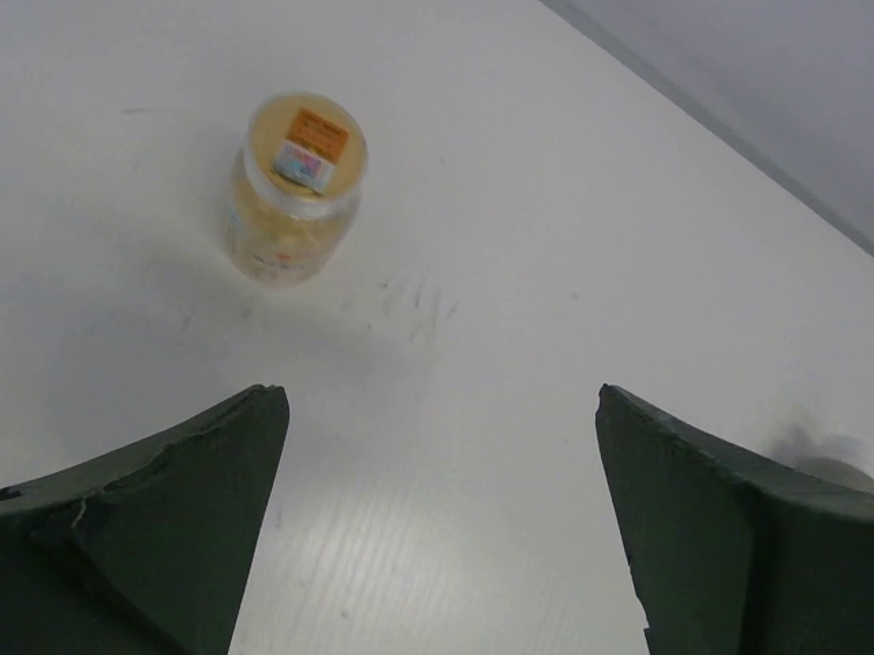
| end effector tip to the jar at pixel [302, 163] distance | 89 millimeters |
